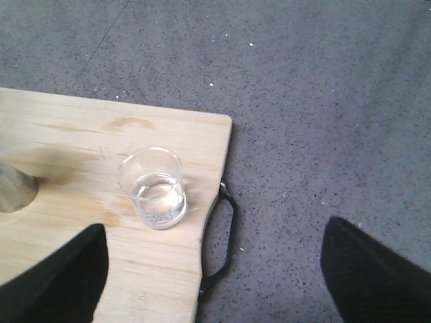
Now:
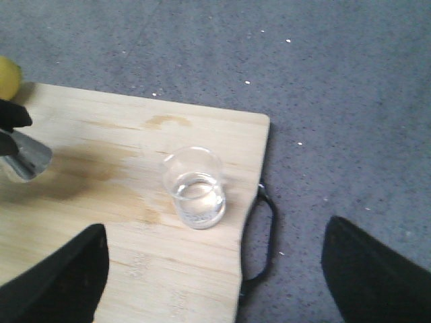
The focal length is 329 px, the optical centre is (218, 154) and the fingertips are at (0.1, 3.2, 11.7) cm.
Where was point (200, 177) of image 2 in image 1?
[162, 178]
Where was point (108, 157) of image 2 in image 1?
[66, 161]
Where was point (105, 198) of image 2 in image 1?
[63, 203]
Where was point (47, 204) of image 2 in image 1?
[2, 211]
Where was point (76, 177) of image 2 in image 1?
[33, 183]
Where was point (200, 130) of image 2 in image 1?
[162, 132]
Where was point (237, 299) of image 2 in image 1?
[197, 296]
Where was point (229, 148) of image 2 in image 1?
[192, 148]
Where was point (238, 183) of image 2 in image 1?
[200, 182]
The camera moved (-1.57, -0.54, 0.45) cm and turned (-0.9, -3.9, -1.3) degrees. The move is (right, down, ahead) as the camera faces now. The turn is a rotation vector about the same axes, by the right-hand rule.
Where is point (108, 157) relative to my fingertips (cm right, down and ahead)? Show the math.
Same point in image 1: (66, 161)
Lens distortion: small, but there's too little parallax to triangulate reliably
Depth by eye ~ 34.0 cm
Right of the camera = (x - centre x) * depth / focal length = (108 - 218) * 34.0 / 329 = -11.4 cm
Down from the camera = (y - centre y) * depth / focal length = (157 - 154) * 34.0 / 329 = 0.3 cm
Offset = (right, down, depth) - fingertips = (-11.4, 0.3, 34.0) - (0.1, 3.2, 11.7) = (-11.5, -2.9, 22.3) cm
Would closing now pinch that exact spot? no
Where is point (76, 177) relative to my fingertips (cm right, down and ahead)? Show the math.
Same point in image 1: (33, 183)
Lens distortion: small, but there's too little parallax to triangulate reliably
Depth by eye ~ 32.7 cm
Right of the camera = (x - centre x) * depth / focal length = (76 - 218) * 32.7 / 329 = -14.1 cm
Down from the camera = (y - centre y) * depth / focal length = (177 - 154) * 32.7 / 329 = 2.3 cm
Offset = (right, down, depth) - fingertips = (-14.1, 2.3, 32.7) - (0.1, 3.2, 11.7) = (-14.2, -0.9, 21.0) cm
Would closing now pinch that exact spot? no
